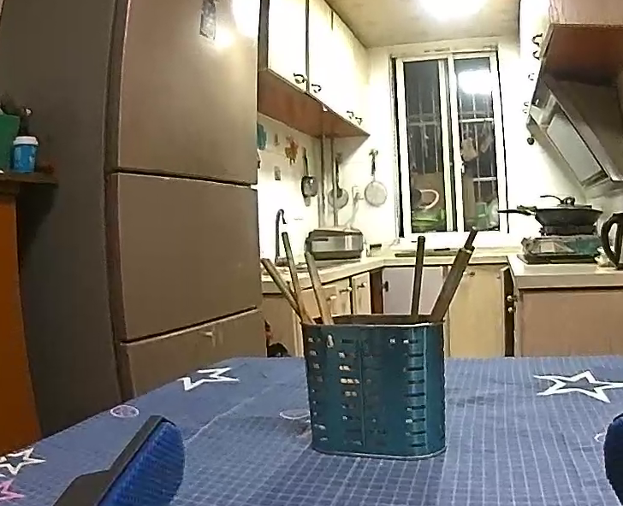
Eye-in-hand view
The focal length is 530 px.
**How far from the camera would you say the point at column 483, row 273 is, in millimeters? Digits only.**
3045

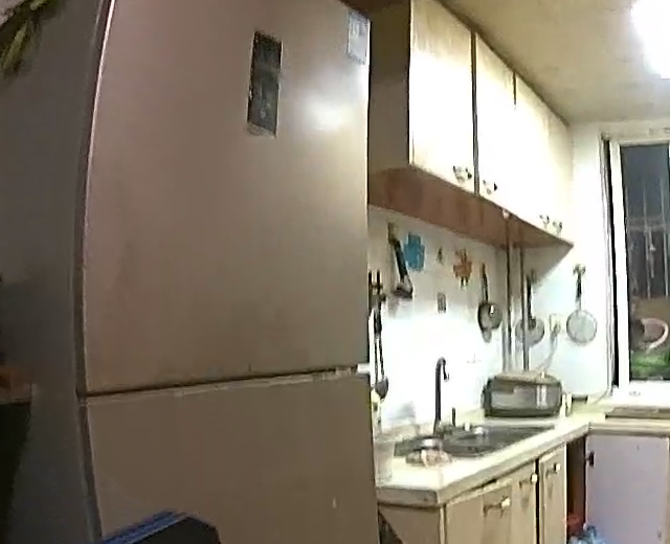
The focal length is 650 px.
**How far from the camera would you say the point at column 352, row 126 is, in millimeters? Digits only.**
1190

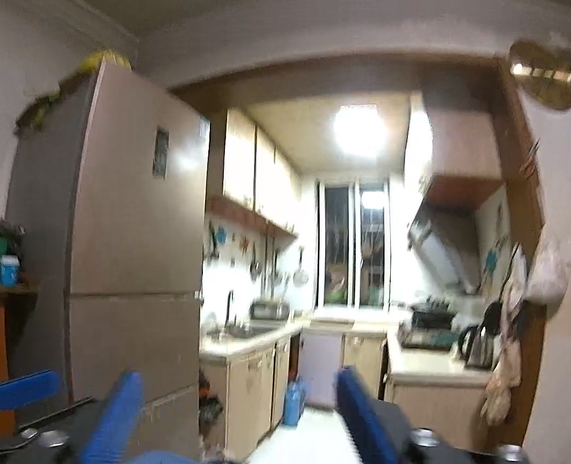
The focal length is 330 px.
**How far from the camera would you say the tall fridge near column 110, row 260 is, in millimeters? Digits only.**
813

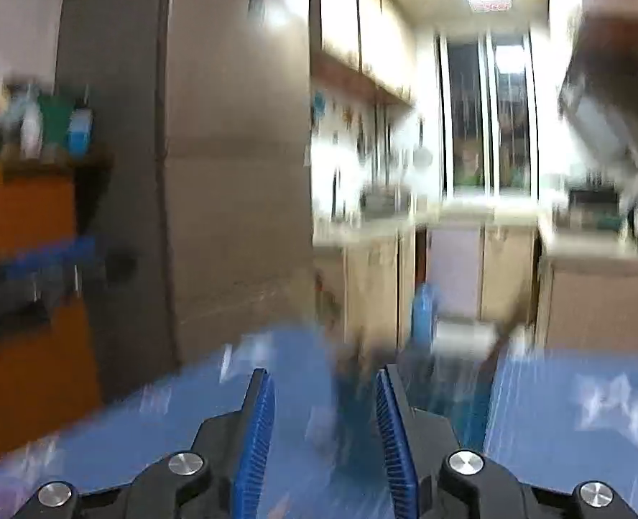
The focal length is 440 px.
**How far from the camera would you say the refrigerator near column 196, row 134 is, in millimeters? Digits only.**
944

